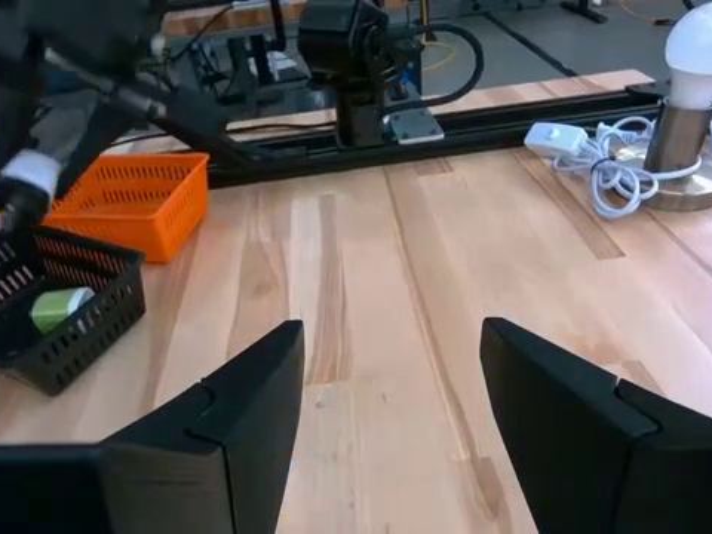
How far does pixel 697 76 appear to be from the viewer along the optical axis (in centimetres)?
36.9

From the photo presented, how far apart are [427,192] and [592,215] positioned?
15.0 cm

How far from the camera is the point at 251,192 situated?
0.515 metres

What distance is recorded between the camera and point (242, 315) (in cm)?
36.7

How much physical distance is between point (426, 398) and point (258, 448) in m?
0.231

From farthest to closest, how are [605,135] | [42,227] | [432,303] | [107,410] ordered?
[605,135] > [42,227] > [432,303] > [107,410]

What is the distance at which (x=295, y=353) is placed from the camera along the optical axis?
9.4cm

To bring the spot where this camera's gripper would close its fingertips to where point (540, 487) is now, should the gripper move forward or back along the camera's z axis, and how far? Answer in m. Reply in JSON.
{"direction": "back", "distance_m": 0.028}

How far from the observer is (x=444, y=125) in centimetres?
55.0

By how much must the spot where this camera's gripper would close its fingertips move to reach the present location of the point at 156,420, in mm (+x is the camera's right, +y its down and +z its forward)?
(-38, 3, -44)

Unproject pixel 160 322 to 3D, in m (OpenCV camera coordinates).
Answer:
(-0.149, 0.042, 0.369)

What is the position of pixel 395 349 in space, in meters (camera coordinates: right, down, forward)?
(0.026, 0.055, 0.325)

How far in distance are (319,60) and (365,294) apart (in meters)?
0.241

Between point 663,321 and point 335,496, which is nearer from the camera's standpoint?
point 335,496

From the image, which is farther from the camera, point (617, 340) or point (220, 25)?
point (220, 25)

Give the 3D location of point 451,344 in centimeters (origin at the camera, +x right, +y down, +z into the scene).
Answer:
(6.4, 5.2, 32.2)

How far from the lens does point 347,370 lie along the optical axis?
0.316m

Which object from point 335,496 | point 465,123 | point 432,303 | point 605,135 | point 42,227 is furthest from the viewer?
point 465,123

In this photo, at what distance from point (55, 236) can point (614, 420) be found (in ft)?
1.407

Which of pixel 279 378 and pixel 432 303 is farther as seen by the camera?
pixel 432 303

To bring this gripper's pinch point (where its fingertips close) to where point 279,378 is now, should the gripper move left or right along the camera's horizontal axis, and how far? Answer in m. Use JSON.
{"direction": "left", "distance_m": 0.024}

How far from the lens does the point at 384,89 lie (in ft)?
1.597

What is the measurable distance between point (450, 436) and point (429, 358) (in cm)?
5.8

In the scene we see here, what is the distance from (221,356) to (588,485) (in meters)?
0.298

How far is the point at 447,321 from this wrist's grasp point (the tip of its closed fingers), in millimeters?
237

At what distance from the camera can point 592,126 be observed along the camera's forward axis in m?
0.524

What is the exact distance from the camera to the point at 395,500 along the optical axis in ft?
0.808
